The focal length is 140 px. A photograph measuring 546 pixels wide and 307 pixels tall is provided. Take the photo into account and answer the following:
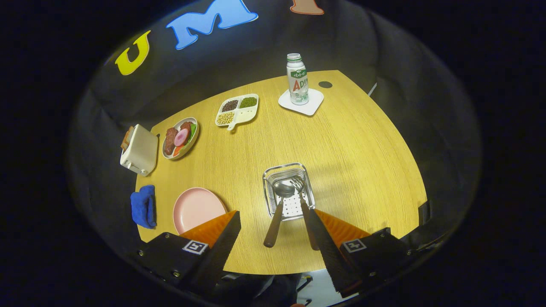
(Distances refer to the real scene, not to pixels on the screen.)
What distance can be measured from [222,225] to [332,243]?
9.4 cm

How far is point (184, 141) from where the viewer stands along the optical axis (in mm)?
433

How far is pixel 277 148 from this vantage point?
0.374m

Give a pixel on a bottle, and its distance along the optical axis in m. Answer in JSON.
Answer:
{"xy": [297, 79], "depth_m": 0.328}

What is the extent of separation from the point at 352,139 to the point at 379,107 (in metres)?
0.233

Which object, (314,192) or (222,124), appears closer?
(314,192)

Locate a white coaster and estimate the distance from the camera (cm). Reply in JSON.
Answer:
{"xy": [310, 107], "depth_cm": 41.5}

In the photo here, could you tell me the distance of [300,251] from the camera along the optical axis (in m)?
0.243

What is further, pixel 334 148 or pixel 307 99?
pixel 307 99

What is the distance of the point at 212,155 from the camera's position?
1.340 ft

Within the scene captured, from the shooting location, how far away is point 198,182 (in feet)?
1.212

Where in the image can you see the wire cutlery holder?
(291, 207)

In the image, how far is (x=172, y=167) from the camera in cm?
42.1

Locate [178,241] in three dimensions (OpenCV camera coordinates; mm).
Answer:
(-66, 64, 60)

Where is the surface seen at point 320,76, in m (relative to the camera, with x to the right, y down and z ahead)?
(0.200, -0.437, 0.511)

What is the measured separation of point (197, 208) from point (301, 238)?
282mm

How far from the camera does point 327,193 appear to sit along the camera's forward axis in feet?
0.952

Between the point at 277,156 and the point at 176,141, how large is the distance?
0.412m

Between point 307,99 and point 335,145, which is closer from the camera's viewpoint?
point 335,145

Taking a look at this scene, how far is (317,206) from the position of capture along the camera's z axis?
28.1cm
